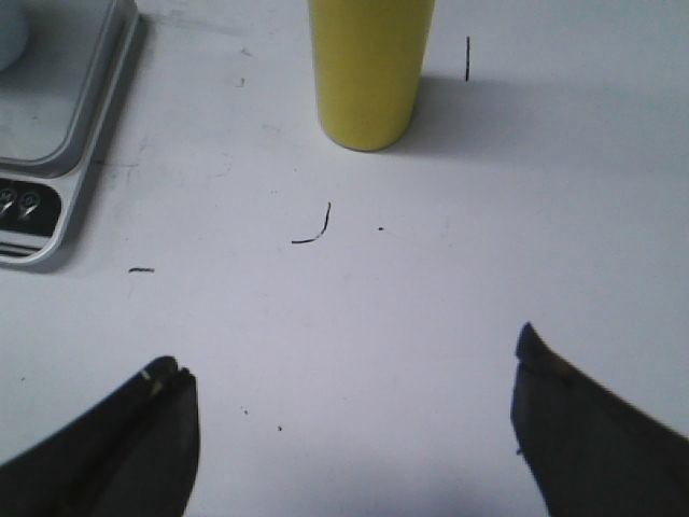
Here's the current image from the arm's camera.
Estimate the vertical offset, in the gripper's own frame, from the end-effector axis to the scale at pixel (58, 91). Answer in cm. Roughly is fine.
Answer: 5 up
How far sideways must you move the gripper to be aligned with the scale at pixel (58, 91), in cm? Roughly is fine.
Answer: 17 to the left
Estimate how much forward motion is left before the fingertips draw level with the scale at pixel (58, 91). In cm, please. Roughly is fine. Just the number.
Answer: 23
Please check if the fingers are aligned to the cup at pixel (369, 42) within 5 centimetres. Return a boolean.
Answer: false
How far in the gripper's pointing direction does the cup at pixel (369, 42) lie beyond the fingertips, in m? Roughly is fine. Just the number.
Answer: 0.17
